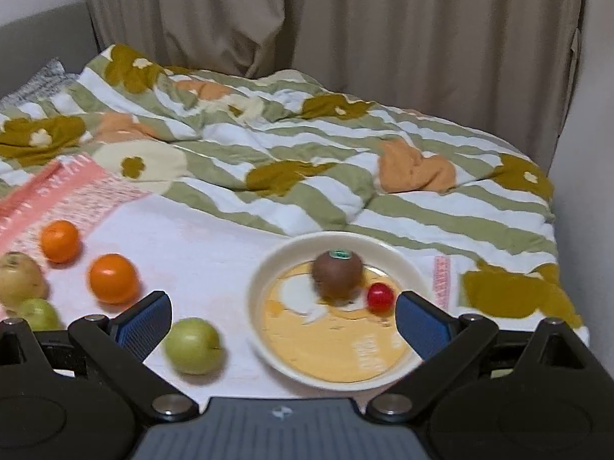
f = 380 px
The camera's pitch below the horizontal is 40 deg.
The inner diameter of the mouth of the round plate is 7 inches.
